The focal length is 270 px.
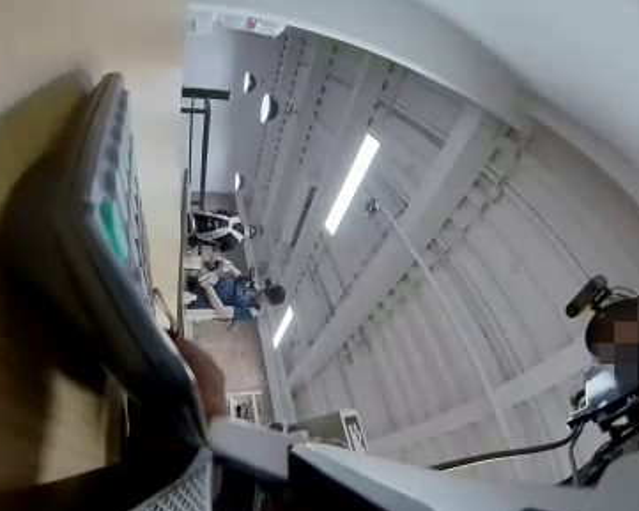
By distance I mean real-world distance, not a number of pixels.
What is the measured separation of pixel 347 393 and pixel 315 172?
12.145 feet

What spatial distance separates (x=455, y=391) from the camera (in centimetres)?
222.2

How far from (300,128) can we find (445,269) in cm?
381.3

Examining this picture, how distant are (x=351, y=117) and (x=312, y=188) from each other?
1.419 metres

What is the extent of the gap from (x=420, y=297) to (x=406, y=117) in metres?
1.987

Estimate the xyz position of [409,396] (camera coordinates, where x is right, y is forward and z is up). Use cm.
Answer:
(105.3, 268.8, -147.9)

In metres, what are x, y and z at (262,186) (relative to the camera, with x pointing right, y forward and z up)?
(-1.126, 5.543, 1.463)

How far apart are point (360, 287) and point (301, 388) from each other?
2478mm

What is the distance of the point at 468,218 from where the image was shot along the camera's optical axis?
2.359 m

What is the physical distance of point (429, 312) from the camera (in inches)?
105.17

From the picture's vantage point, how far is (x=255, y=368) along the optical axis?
4.309 m

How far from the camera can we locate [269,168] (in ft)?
18.342

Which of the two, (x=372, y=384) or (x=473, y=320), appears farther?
(x=372, y=384)

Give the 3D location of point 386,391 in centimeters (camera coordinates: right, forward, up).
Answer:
(88.0, 300.9, -159.3)

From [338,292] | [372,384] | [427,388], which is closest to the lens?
[427,388]

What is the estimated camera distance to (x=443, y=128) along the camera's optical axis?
8.500 ft

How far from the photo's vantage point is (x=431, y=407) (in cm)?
240.9

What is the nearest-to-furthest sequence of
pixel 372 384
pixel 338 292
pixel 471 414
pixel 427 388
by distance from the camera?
pixel 471 414, pixel 427 388, pixel 372 384, pixel 338 292

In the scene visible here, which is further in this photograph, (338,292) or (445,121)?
(338,292)

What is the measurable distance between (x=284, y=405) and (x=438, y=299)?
326.1 cm

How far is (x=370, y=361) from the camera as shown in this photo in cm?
334.1

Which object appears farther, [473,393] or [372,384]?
[372,384]

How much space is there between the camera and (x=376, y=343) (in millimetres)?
3304
